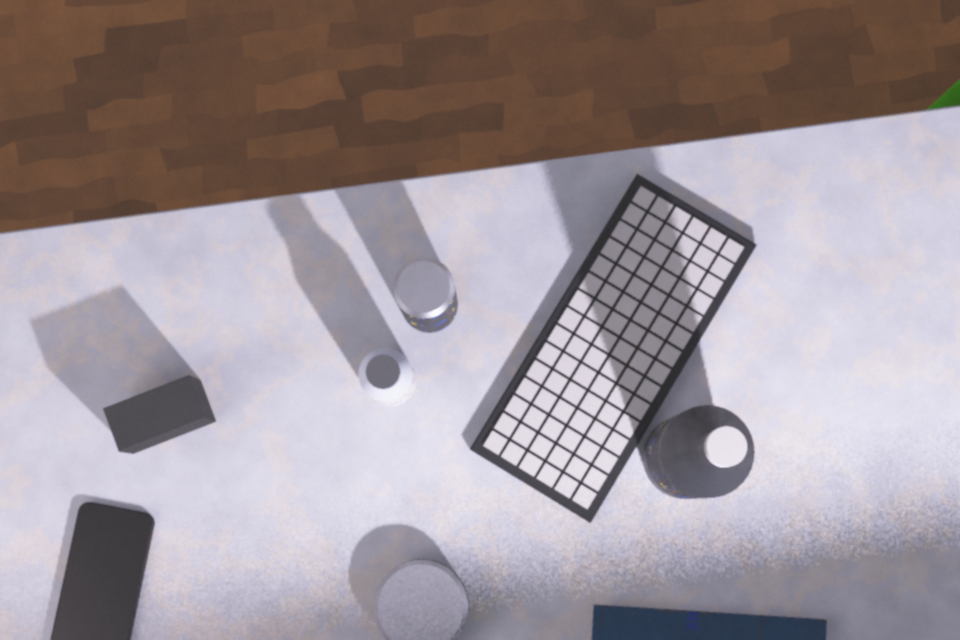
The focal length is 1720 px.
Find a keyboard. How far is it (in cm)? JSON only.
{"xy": [613, 348], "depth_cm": 158.5}
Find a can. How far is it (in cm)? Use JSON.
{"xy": [426, 294], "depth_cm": 147.1}
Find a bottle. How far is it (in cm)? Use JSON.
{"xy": [699, 453], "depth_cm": 133.7}
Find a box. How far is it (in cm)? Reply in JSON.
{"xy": [159, 415], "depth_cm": 153.2}
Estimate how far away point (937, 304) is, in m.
1.601
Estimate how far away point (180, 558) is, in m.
1.582
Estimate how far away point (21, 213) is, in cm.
253.5
